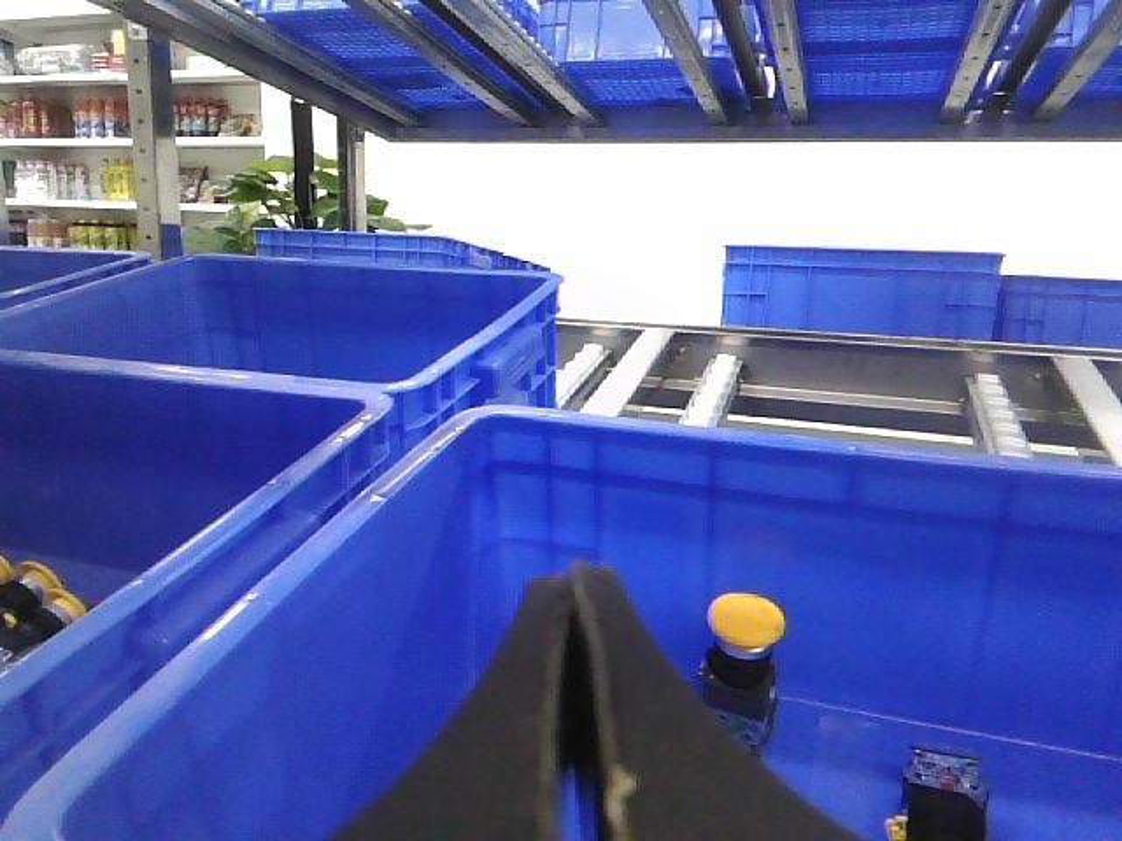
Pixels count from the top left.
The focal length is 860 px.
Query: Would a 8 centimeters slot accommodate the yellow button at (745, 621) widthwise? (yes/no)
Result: Yes.
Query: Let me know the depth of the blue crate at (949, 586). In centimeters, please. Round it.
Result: 44 centimeters.
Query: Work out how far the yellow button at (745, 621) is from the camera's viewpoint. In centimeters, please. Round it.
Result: 44 centimeters.
